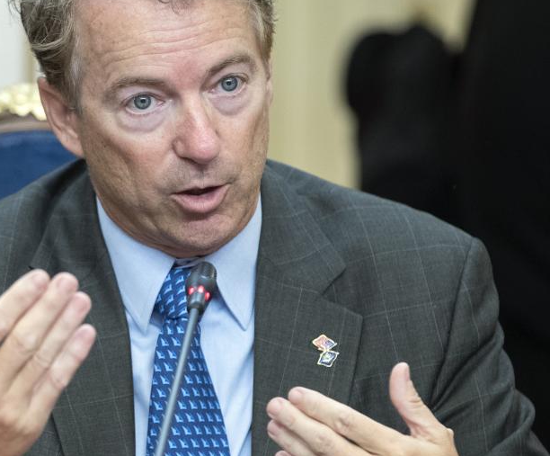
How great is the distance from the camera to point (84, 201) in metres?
4.61

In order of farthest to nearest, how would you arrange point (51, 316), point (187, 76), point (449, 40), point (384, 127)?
point (449, 40) > point (384, 127) > point (187, 76) > point (51, 316)

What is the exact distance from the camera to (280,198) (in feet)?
15.2

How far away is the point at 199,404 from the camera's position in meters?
4.10

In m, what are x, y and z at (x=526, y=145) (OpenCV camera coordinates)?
(0.52, -0.17, 5.84)

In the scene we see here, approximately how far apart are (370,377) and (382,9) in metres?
5.89

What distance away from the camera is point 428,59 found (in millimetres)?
7642

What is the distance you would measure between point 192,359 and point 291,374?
15 centimetres

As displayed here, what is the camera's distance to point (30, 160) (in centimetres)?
520

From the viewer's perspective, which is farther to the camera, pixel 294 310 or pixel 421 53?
pixel 421 53

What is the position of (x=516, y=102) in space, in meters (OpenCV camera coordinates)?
(0.49, -0.26, 5.83)

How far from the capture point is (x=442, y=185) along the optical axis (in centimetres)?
718

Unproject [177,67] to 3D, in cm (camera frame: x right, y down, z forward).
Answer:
(-14, -23, 403)

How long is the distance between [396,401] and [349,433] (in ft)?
0.32

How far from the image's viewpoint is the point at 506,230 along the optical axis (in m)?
5.90

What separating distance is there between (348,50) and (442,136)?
1.31 metres

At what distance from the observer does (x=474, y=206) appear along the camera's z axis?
6.05 metres

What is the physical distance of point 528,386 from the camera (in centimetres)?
591

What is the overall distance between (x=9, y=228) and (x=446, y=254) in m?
0.69

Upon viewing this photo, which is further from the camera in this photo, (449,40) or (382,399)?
(449,40)

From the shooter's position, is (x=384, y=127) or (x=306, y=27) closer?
(x=384, y=127)

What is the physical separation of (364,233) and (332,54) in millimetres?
5475

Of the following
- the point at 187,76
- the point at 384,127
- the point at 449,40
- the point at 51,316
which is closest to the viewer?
the point at 51,316
